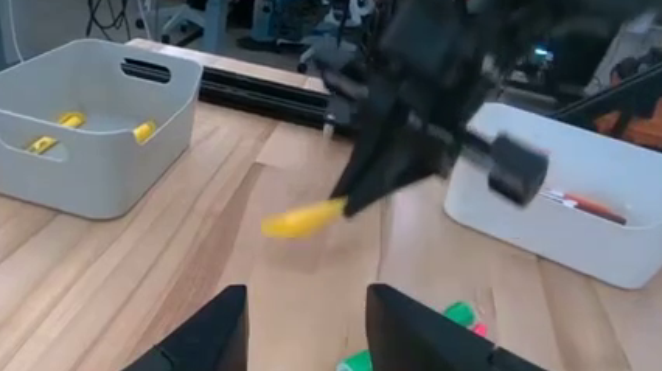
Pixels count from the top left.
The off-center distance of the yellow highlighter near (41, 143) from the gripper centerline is 6.9 inches to the left.
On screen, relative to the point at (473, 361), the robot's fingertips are higher.
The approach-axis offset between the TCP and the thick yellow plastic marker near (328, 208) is 9.5 inches.
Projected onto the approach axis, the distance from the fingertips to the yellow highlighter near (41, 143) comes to 10.6 inches.
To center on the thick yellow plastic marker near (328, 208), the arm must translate right.
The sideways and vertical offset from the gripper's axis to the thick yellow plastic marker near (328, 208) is 1.3 inches to the right and 2.2 inches down.
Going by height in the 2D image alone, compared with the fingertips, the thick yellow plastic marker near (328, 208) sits higher.
